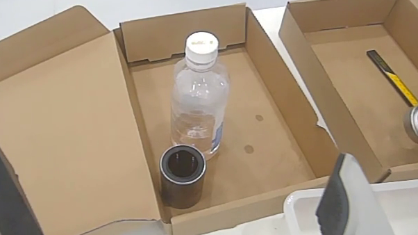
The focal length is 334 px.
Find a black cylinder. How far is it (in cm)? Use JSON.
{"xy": [181, 176], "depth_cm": 39.0}
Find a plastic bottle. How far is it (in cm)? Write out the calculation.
Pixel: (199, 96)
Edges: (171, 92), (227, 97)
Size in the image = √((227 − 171)² + (97 − 92)²) = 56 px
True size ≈ 5.9 cm
Depth = focal length × true size / size in the image = 334 × 5.9 / 56 = 35.2 cm
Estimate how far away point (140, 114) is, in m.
0.468
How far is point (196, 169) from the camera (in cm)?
37.3
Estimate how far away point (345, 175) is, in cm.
10.6
